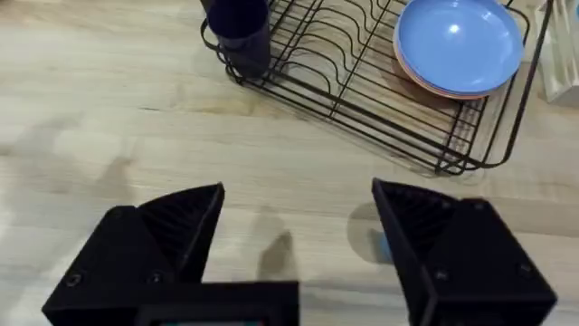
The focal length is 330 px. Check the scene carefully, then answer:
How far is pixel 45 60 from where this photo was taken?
1.693 feet

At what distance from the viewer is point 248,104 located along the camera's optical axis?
0.49 metres

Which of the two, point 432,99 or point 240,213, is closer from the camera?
point 240,213

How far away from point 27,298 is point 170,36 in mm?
408

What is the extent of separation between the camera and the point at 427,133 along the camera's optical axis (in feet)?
1.56

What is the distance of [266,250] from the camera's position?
1.376 feet

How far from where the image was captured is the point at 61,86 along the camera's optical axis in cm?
50.0

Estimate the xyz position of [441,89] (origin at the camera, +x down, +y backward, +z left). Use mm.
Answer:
(-93, -446, -199)

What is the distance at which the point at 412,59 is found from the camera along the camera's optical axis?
0.48m

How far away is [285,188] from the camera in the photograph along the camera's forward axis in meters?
0.45

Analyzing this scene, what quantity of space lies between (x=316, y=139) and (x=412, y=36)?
0.689 feet

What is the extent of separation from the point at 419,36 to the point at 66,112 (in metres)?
0.53

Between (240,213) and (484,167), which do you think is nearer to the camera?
(484,167)

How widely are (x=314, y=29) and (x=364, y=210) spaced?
30.2 centimetres

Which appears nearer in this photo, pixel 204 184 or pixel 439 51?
pixel 204 184

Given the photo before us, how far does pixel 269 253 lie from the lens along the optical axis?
41.8 centimetres

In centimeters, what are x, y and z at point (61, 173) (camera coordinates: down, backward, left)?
(2.1, -45.2, 31.7)

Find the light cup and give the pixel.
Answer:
(384, 247)
